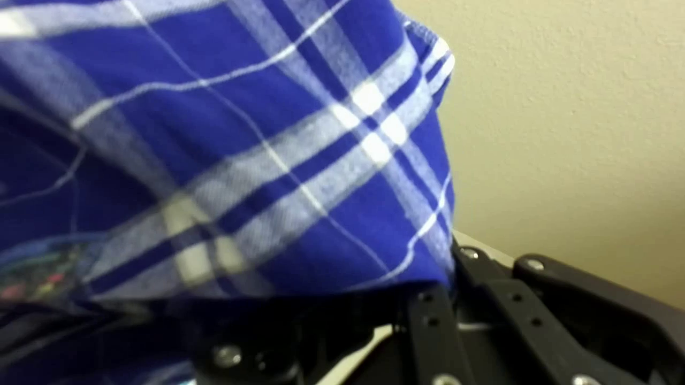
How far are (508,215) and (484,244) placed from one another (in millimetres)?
106

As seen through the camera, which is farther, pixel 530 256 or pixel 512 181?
pixel 512 181

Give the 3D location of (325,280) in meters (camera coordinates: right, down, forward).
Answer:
(-0.005, 0.020, 0.091)

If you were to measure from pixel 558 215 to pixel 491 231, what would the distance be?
0.146 meters

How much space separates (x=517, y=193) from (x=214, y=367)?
836mm

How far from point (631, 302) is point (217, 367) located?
0.103 m

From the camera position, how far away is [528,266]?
11.9 cm

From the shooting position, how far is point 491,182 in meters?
0.829

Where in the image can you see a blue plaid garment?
(299, 177)

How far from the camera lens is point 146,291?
0.087 m

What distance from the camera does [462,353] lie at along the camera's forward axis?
0.076 metres

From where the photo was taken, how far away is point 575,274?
11.5 centimetres

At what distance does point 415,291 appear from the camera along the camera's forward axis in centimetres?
10.0

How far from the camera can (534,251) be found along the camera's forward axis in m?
0.900

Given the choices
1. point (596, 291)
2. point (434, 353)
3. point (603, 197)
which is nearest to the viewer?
point (434, 353)

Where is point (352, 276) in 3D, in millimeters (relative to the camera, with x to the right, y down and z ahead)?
(2, 19, 92)

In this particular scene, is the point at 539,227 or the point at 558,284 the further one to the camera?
the point at 539,227

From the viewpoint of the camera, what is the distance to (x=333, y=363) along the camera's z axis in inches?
4.38
